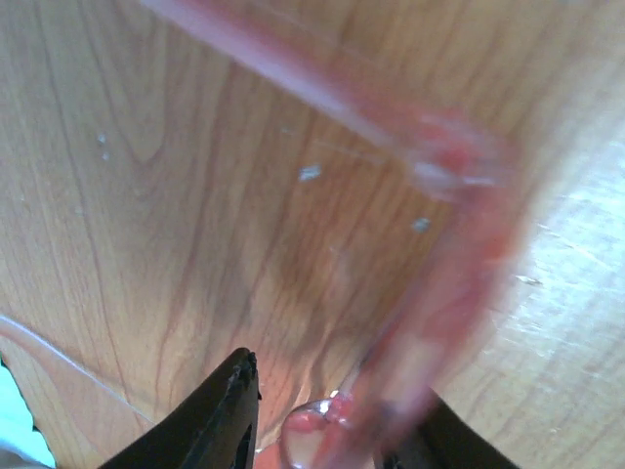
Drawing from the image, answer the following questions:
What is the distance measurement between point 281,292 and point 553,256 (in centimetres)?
5.7

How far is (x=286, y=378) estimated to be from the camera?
111 mm

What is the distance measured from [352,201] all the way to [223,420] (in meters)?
0.05

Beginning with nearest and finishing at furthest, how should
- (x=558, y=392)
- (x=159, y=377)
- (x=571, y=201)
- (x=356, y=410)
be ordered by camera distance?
(x=571, y=201), (x=558, y=392), (x=356, y=410), (x=159, y=377)

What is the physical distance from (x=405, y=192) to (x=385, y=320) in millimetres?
33

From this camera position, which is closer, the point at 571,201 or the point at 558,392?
the point at 571,201

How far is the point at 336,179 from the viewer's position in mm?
73

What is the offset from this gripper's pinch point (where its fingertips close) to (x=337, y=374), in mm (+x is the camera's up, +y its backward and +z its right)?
(-6, -8, 5)

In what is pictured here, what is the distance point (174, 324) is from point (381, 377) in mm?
62

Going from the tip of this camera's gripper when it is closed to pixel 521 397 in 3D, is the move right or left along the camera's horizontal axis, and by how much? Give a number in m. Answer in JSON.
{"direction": "right", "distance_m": 0.048}

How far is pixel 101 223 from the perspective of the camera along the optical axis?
0.325ft

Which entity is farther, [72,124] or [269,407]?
[269,407]

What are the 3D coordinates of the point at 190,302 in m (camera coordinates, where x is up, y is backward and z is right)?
(-0.019, -0.105, -0.033)

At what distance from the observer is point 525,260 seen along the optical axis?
70 millimetres

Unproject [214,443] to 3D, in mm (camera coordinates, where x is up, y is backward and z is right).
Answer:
(-34, -61, -16)

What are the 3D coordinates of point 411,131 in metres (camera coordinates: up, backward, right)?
(0.017, -0.064, 0.017)

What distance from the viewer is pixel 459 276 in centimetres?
7.5

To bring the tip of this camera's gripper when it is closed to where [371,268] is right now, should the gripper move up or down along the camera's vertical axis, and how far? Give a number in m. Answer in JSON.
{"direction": "up", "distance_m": 0.025}

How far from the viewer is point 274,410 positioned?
123 millimetres

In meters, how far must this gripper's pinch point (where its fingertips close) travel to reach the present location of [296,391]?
0.02

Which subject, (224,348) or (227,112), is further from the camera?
(224,348)

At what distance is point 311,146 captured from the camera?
0.07m

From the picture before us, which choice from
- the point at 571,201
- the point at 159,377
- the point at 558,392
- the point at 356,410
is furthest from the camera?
the point at 159,377

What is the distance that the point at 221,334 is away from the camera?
10.9 centimetres

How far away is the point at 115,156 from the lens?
0.281 ft

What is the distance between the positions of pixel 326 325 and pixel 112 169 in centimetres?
6.3

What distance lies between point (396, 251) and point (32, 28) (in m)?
0.09
